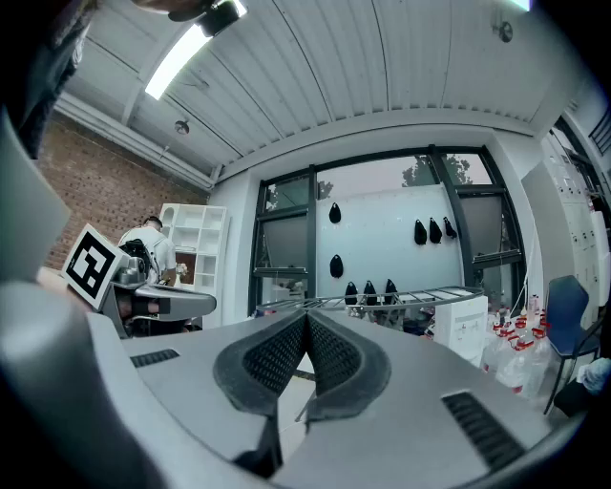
camera to the point at (224, 155) distance pls
A rough figure will do. 2.1m.
Looking at this photo, what's the depth of the point at (304, 214)? A rough figure will do. The depth is 1.9m.
In this picture, how far from the camera is the point at (200, 148)? A rough figure will do. That's 1.8m.
How far does the point at (186, 144) lie from the point of view of this shot? A rough figure will do. It's 1.7m away.
